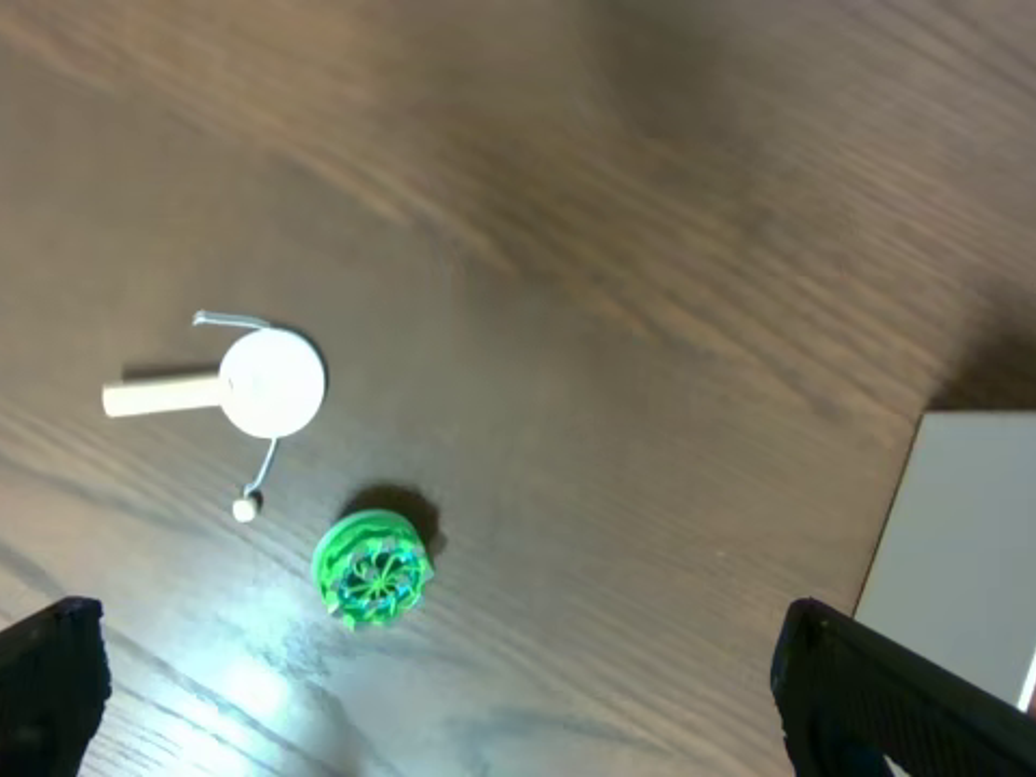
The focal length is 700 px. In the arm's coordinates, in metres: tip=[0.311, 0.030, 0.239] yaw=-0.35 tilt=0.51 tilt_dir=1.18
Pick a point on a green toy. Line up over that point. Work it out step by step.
Green toy: pixel (370, 562)
Where the gripper would land: (416, 486)
Gap right in the image ~ -0.021 m
Gap up in the image ~ -0.030 m
Image right, in the arm's axes = (cos(yaw), sin(yaw)) = (cos(-0.35), sin(-0.35)) = (0.939, -0.343)
Image up, in the arm's axes = (-sin(yaw), cos(yaw)) = (0.343, 0.939)
Move = gap right * image right + gap up * image up = -0.021 * (0.939, -0.343) + (-0.030) * (0.343, 0.939) = (-0.030, -0.021) m
Target = tip + move = (0.311, 0.030) + (-0.030, -0.021) = (0.281, 0.009) m
Length of the move = sqrt((-0.030)**2 + (-0.021)**2) = 0.037 m
Lined up to begin with (within 0.02 m)? 0.037 >= 0.02, so no
